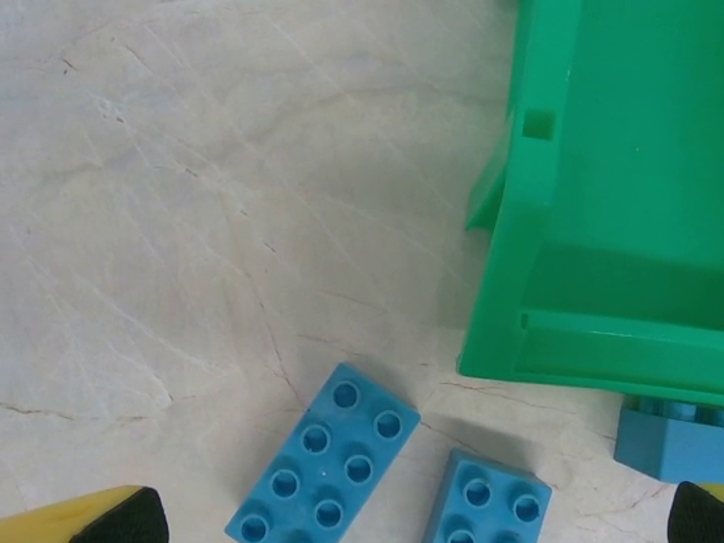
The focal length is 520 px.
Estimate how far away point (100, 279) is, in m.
0.179
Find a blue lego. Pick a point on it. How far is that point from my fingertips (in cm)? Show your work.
Where the fingertips would meet: pixel (417, 512), depth ~ 9.3 cm
Blue lego: pixel (298, 509), depth ~ 15.8 cm
Forward = object depth - fingertip depth = 15.8 - 9.3 = 6.5 cm
Right of the fingertips ~ -3.6 cm
Down from the fingertips ~ 2.4 cm
Total distance = sqrt(forward**2 + right**2 + down**2) = sqrt(6.5**2 + (-3.6)**2 + 2.4**2) = 7.8 cm
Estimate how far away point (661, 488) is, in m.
0.184
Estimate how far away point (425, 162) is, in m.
0.189
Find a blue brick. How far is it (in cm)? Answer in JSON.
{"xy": [707, 446], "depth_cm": 15.4}
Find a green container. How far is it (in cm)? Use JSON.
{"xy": [658, 189], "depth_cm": 18.9}
